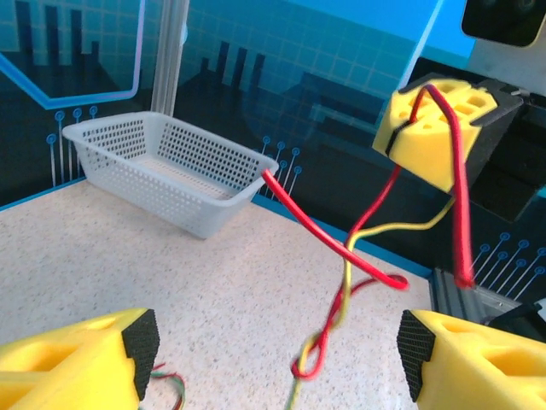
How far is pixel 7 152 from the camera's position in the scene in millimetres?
515

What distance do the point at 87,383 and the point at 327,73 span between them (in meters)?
0.685

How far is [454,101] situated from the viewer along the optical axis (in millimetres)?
169

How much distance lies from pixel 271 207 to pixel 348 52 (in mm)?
359

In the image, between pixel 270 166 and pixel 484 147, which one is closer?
pixel 484 147

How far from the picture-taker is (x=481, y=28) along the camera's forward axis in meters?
0.182

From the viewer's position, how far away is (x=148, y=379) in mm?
90

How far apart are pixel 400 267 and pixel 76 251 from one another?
0.611 meters

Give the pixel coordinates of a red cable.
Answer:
(324,239)

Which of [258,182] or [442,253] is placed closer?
[258,182]

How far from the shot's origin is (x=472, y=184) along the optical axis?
184 mm

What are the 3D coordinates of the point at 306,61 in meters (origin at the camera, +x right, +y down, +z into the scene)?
(0.068, -0.289, 0.667)

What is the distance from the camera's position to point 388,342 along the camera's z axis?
497 millimetres

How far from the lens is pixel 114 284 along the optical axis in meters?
0.454

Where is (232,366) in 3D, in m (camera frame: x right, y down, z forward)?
(-0.049, 0.195, 0.397)

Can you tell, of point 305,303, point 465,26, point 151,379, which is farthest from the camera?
point 305,303

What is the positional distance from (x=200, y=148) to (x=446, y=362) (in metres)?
0.736

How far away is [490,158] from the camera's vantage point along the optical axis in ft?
0.639

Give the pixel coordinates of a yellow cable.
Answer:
[345, 286]
